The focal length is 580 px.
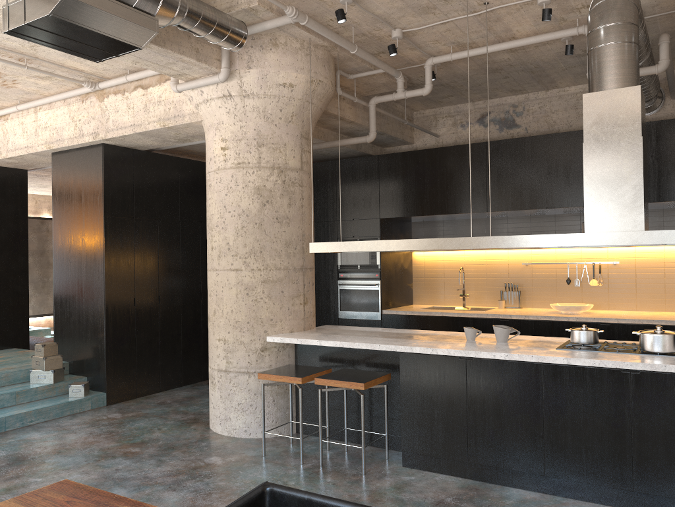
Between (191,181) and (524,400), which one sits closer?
(524,400)

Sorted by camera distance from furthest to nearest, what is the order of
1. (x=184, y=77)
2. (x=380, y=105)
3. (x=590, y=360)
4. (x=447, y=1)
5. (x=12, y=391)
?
(x=380, y=105)
(x=12, y=391)
(x=184, y=77)
(x=447, y=1)
(x=590, y=360)

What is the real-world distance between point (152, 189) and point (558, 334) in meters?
5.16

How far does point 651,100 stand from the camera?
664 cm

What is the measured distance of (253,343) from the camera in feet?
17.8

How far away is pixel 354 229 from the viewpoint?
7.99m

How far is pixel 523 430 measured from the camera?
4086 millimetres

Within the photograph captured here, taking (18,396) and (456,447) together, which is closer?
(456,447)

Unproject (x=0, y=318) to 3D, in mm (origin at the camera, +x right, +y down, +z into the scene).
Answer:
(-4705, 906, 8158)

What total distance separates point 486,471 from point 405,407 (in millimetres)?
739

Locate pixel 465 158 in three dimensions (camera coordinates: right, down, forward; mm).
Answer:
(1570, -1167, 7160)

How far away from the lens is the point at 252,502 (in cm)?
228

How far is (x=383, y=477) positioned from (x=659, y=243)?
2.54 metres

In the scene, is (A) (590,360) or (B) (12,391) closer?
(A) (590,360)

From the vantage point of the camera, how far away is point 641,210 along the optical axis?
396 centimetres

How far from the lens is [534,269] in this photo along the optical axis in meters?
7.71

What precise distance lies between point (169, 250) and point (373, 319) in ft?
9.25

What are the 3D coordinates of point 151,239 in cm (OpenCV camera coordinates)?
(-232, -17, 730)

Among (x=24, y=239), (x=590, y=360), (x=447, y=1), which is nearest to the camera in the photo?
(x=590, y=360)

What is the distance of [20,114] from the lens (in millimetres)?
7387

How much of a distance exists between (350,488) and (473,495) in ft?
2.81

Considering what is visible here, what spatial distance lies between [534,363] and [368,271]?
3.97 meters

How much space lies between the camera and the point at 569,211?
23.4 feet
